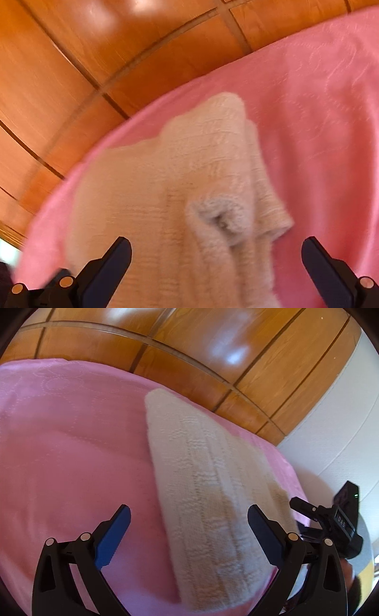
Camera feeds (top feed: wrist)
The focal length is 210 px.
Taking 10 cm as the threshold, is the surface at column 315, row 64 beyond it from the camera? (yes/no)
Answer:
Yes
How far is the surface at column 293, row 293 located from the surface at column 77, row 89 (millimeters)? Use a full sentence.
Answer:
The segment joining the surface at column 293, row 293 and the surface at column 77, row 89 has a length of 633 mm.
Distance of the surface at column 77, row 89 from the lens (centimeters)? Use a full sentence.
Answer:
The estimated depth of the surface at column 77, row 89 from the camera is 50.8 cm.
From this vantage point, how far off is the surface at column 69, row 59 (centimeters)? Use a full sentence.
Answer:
Seen from the camera, the surface at column 69, row 59 lies at a depth of 45.8 cm.
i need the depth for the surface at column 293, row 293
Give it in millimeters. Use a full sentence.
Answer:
Along the camera's viewing axis, the surface at column 293, row 293 is 105 mm out.
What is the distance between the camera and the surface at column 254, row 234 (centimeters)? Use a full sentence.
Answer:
Along the camera's viewing axis, the surface at column 254, row 234 is 13.1 cm out.
